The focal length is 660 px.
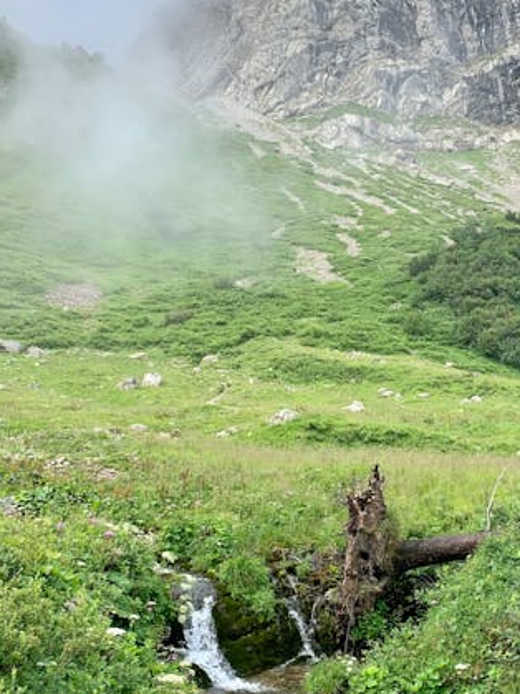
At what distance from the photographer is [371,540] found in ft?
41.8

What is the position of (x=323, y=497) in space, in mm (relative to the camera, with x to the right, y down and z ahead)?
(1637, 3838, 16630)

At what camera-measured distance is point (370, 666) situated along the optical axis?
34.9 ft

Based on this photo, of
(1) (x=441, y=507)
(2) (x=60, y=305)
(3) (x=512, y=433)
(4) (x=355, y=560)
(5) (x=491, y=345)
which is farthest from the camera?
(2) (x=60, y=305)

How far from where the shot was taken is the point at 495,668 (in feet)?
30.5

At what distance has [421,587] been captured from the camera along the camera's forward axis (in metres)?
13.0

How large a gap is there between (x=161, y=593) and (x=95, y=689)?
4568 mm

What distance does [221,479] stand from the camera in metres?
17.7

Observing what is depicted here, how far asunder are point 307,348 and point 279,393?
10.2m

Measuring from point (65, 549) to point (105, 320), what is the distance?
139ft

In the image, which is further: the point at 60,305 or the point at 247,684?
the point at 60,305

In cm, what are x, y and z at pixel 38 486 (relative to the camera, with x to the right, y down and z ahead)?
(-522, 330, 1594)

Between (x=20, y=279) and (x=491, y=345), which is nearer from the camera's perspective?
(x=491, y=345)

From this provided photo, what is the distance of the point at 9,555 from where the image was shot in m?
9.63

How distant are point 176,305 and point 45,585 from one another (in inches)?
1895

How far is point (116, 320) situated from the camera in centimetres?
5237

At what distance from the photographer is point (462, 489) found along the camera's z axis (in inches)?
664

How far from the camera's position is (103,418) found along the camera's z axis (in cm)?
2603

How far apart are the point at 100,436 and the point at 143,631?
12.0 metres

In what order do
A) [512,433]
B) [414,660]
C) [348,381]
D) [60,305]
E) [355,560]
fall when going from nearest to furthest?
[414,660], [355,560], [512,433], [348,381], [60,305]

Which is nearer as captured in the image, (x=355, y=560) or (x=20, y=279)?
(x=355, y=560)

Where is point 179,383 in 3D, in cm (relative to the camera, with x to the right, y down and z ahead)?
(-431, 198, 3587)

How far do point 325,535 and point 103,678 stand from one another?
7.71 metres
